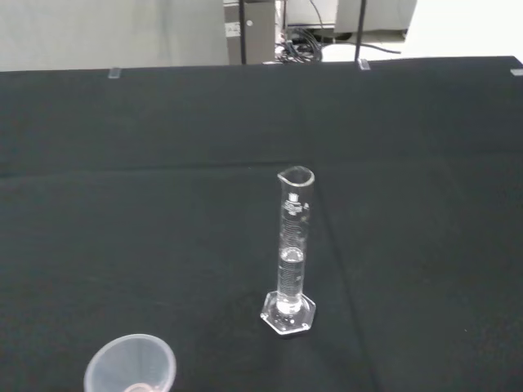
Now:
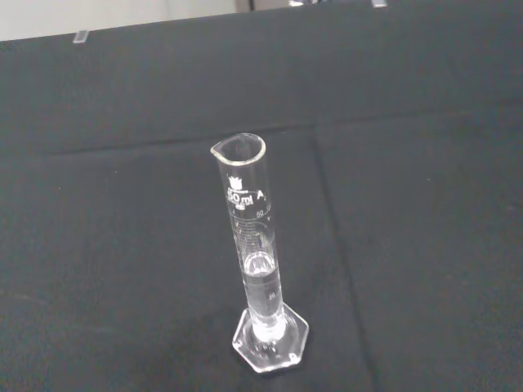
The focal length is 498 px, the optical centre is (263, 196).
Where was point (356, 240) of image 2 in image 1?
[348, 249]
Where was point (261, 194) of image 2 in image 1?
[307, 206]
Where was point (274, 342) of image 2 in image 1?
[292, 315]
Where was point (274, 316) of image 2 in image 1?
[297, 295]
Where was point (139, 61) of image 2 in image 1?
[168, 98]
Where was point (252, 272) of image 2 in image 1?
[288, 260]
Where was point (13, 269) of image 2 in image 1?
[85, 256]
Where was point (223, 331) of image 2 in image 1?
[252, 307]
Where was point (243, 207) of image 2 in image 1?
[294, 213]
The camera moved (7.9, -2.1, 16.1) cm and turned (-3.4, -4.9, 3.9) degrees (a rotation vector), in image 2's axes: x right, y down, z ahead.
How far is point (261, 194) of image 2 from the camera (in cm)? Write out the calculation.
Same point in image 1: (307, 206)
Lens distortion: small
Without the rotation = (307, 206) rotated by (3.4, 4.9, -3.9) degrees = (350, 172)
Disparity in x = 350 - 261 = 89 px
Pixels from centre = 350 - 263 = 87 px
Depth = (focal length × move right - pixels from centre × move ahead) / disparity = (498 × 7.9 - 87 × 16.1) / 89 = (3934.2 - 1400.7) / 89 = 2533.5 / 89 = 28.5 cm
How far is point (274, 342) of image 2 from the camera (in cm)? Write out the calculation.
Same point in image 1: (292, 315)
Lens distortion: small
Without the rotation = (292, 315) rotated by (3.4, 4.9, -3.9) degrees = (341, 281)
Disparity in x = 341 - 274 = 67 px
Pixels from centre = 341 - 263 = 78 px
Depth = (focal length × move right - pixels from centre × move ahead) / disparity = (498 × 7.9 - 78 × 16.1) / 67 = (3934.2 - 1255.8) / 67 = 2678.4 / 67 = 40.0 cm
